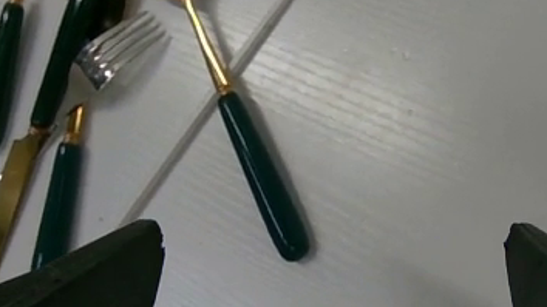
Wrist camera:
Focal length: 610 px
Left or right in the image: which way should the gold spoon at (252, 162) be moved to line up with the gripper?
right
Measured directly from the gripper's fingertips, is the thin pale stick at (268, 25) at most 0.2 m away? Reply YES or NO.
YES
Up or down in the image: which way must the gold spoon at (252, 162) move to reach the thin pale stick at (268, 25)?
up
